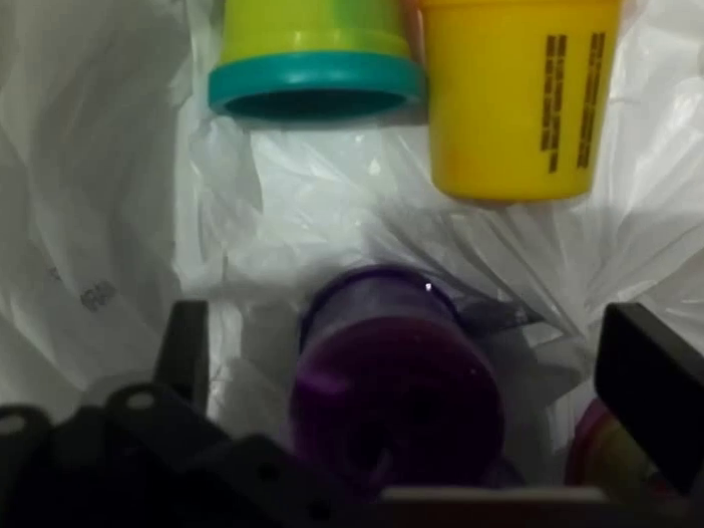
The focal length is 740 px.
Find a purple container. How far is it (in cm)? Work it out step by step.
Location: (396, 397)
Edges: (294, 386), (491, 371)
Apparent size = √((491 − 294)² + (386 − 371)²) = 198 px
Physical size ≈ 4.0 cm
Depth = focal length × physical size / apparent size = 740 × 4.0 / 198 = 14.9 cm
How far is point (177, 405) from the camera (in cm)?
11.5
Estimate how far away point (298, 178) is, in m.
0.20
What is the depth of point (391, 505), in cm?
9.5
